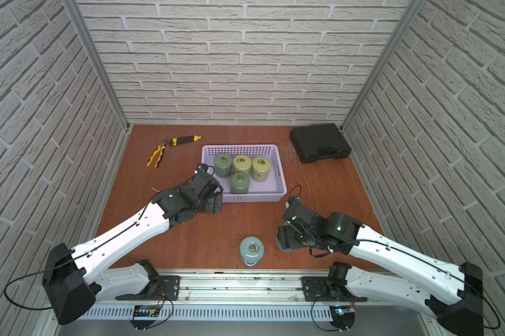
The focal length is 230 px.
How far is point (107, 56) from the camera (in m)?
0.97
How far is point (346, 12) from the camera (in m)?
0.83
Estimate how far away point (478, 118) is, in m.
0.60
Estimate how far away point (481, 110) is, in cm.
59.8
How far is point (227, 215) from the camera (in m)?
0.92
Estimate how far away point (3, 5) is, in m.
0.56
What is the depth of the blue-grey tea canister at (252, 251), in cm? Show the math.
Edge pixels: (240, 251), (265, 251)
True size ≈ 8.1 cm
Size in the image = 265 - 240 = 25 px
Depth = focal length × true size / size in the image = 230 × 8.1 / 25 = 74.5 cm
